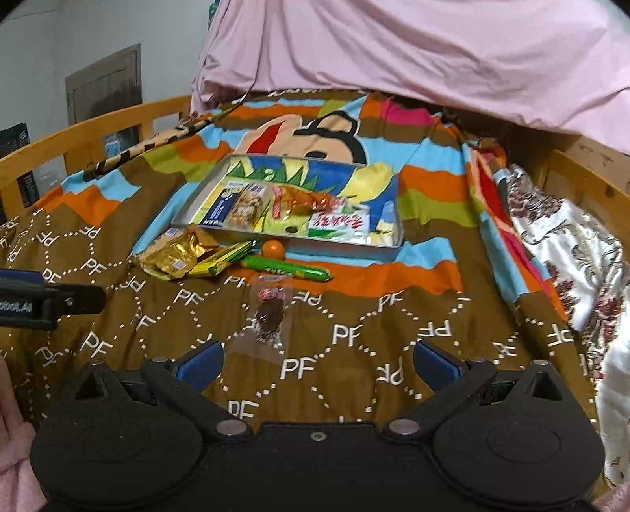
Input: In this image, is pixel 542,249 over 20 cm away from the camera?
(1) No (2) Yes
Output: 2
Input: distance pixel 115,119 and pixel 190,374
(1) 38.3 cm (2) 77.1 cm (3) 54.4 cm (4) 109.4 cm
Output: 2
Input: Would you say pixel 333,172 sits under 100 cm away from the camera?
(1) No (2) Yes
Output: 2
